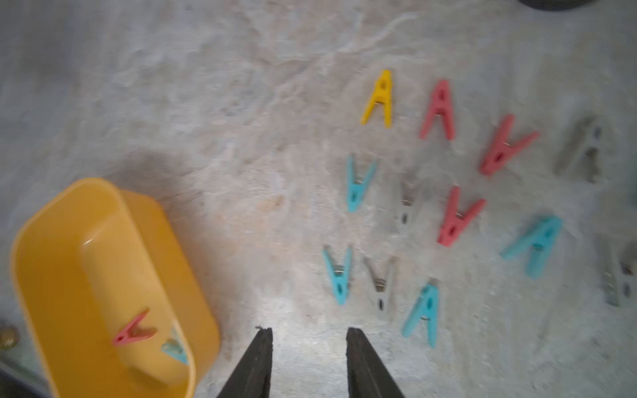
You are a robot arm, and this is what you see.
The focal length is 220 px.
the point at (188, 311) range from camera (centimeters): 24.4
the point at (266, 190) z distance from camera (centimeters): 26.8
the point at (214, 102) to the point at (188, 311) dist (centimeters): 23.6
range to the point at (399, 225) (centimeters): 23.7
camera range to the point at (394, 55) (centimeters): 24.6
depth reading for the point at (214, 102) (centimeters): 28.7
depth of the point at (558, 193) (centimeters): 21.2
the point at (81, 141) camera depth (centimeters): 32.6
